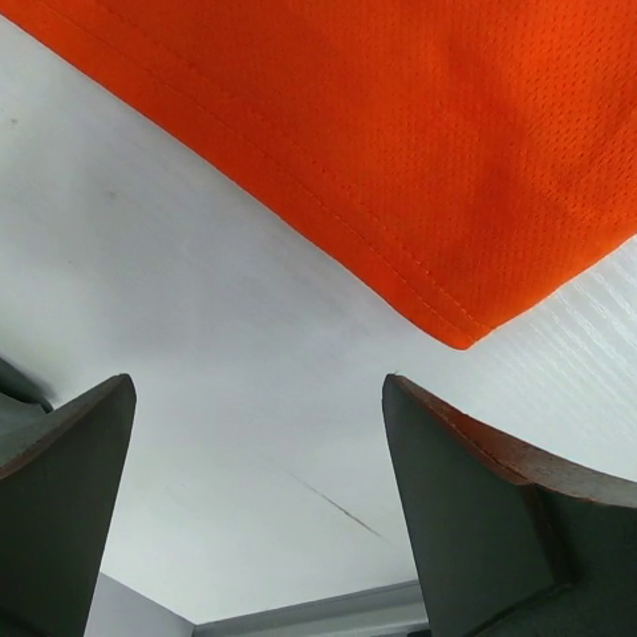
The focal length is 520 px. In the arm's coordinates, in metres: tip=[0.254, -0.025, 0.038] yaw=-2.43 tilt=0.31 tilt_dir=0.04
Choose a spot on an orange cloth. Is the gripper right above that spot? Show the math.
Orange cloth: at (466, 149)
Going straight down, the gripper lands at: (279, 320)
Gap right in the picture ≈ 0.044 m
Gap up in the picture ≈ 0.065 m
Picture right, in the arm's axes = (cos(yaw), sin(yaw)) = (cos(-2.43), sin(-2.43)) = (-0.757, -0.653)
Picture up, in the arm's axes = (-sin(yaw), cos(yaw)) = (0.653, -0.757)
Move = gap right * picture right + gap up * picture up = 0.044 * (-0.757, -0.653) + 0.065 * (0.653, -0.757) = (0.009, -0.078) m
Goal = tip + move = (0.254, -0.025) + (0.009, -0.078) = (0.263, -0.103) m
Length of the move = sqrt(0.009^2 + (-0.078)^2) = 0.079 m
Lined up (within 0.02 m)? 0.079 >= 0.02, so no
